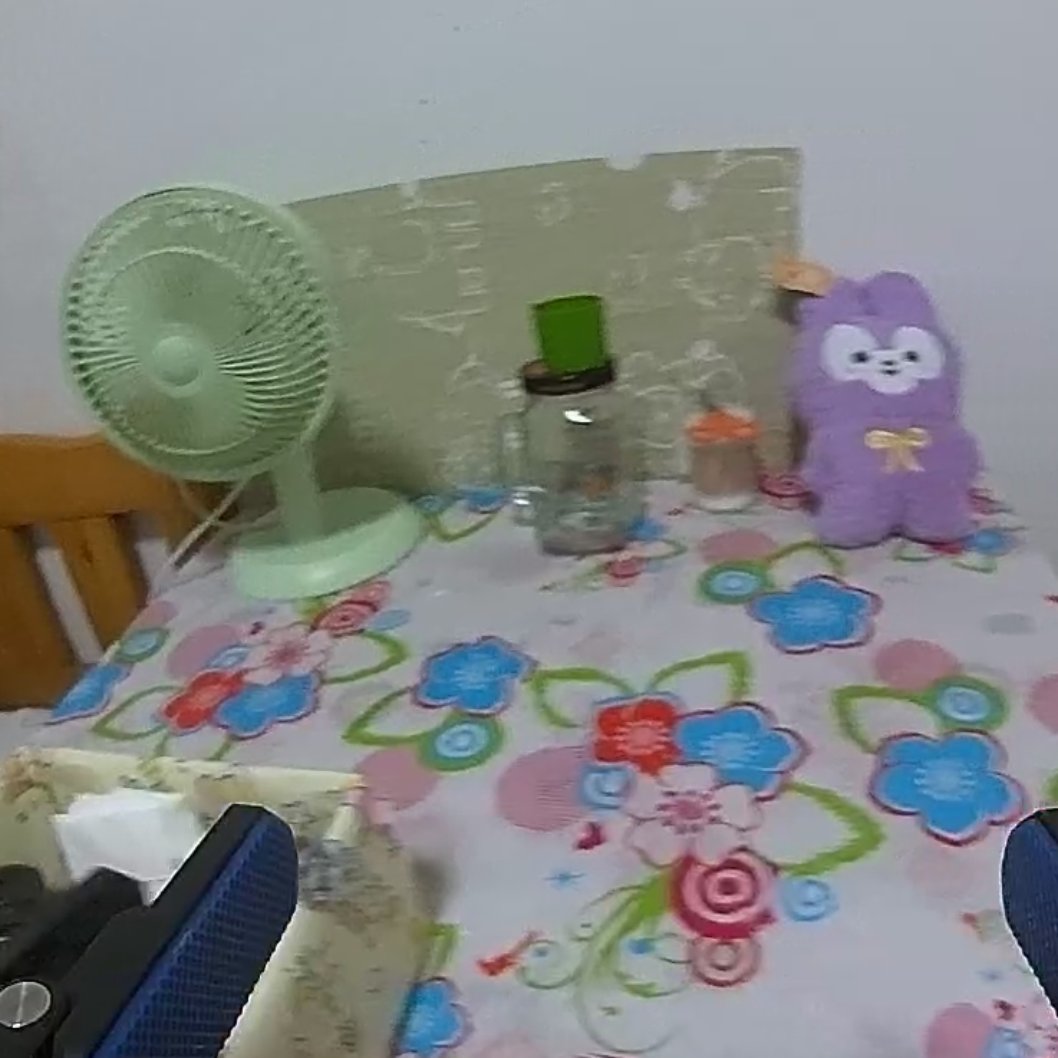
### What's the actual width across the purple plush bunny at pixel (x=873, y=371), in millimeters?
122

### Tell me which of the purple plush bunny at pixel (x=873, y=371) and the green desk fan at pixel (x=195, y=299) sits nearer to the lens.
green desk fan

